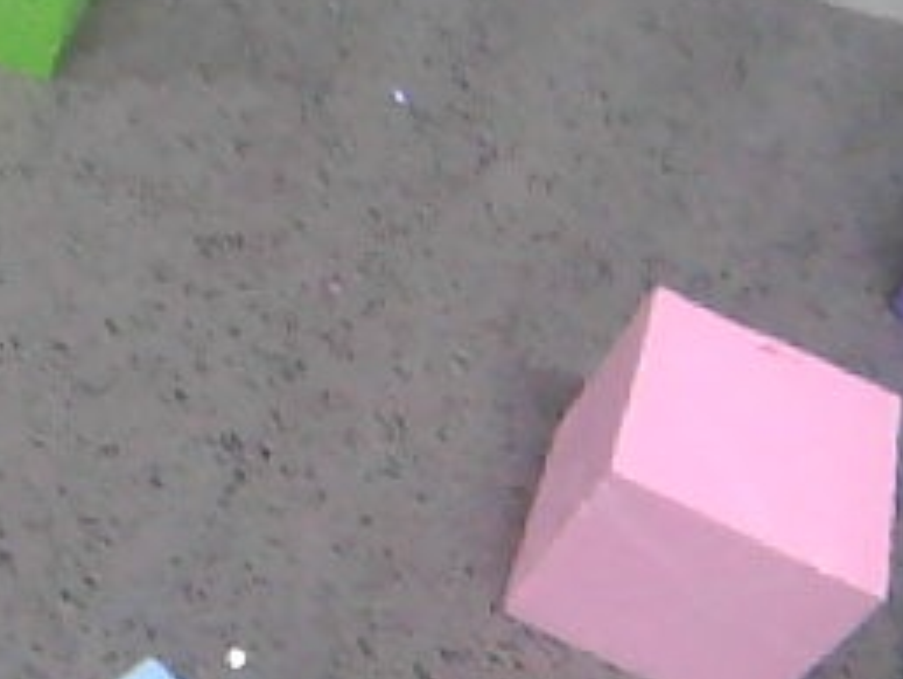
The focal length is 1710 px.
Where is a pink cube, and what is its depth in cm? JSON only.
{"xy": [712, 523], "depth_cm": 35.0}
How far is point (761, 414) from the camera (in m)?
0.374
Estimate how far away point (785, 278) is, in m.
0.502
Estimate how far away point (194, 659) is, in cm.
35.9
